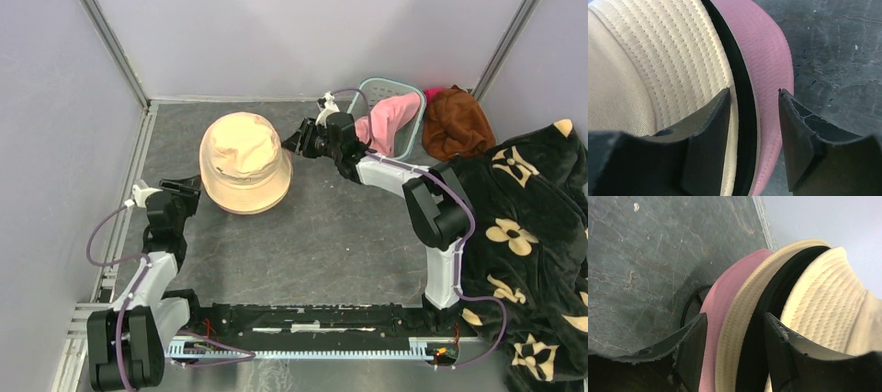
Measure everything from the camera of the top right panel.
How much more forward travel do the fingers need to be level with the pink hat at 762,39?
2.1in along the approach axis.
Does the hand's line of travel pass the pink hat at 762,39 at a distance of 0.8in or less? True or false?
True
